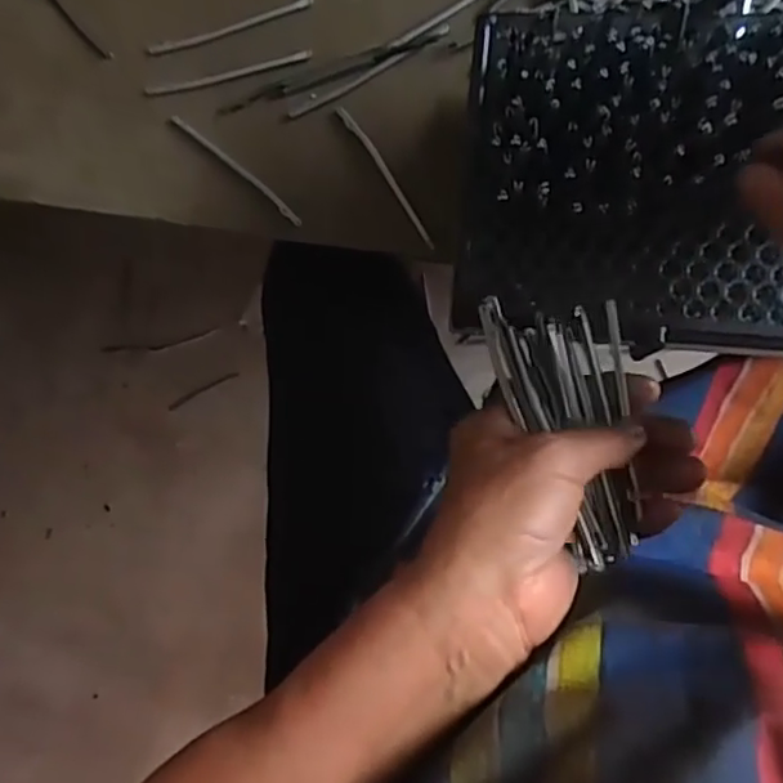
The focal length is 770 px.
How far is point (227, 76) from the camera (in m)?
0.473
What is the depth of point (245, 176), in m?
0.471
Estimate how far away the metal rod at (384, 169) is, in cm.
46.0
